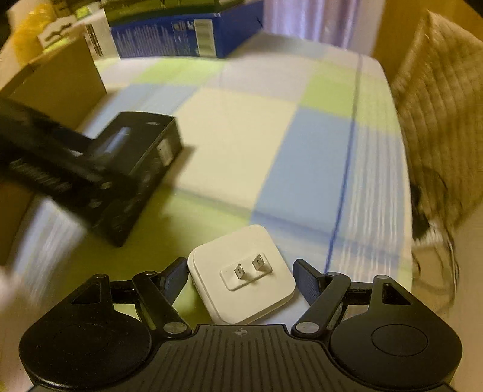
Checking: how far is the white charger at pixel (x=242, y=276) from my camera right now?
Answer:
~12.0 centimeters
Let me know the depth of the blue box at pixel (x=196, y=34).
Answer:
~29.9 centimeters
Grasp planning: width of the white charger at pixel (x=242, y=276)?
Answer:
~5.2 centimeters
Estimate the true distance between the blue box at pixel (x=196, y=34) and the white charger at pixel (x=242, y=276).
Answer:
~39.0 centimeters
